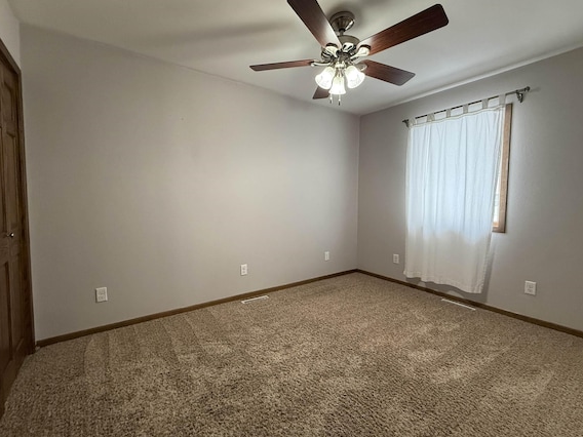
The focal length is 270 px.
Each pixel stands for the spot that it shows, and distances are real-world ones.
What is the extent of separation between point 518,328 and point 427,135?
2.14 meters

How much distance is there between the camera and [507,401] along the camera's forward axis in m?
1.61

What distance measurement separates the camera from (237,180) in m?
2.98

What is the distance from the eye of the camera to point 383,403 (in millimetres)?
1577

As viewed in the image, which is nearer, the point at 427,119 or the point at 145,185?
the point at 145,185

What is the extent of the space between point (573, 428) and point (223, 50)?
10.8ft

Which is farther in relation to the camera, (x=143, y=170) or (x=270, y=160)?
(x=270, y=160)

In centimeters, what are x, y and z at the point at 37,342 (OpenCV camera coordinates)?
(-197, 96, 209)

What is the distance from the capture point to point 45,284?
2096 millimetres

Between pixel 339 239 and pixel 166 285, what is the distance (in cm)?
239

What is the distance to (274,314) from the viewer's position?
274 centimetres

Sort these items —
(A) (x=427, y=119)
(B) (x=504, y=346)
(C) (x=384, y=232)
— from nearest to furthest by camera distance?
(B) (x=504, y=346), (A) (x=427, y=119), (C) (x=384, y=232)

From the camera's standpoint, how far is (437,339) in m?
2.31

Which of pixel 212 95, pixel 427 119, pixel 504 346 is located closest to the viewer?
pixel 504 346

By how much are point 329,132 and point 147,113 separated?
2.30 metres

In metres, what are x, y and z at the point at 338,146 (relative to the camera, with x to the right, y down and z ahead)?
(0.66, -1.04, 3.89)

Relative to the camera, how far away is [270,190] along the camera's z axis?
325cm

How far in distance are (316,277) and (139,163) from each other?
2.57 metres

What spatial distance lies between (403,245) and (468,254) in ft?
2.62

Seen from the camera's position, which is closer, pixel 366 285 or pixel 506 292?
pixel 506 292

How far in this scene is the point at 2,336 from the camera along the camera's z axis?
152cm

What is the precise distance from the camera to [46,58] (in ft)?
6.56

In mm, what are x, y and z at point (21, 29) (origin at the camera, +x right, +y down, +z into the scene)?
(-1965, -1376, 1913)
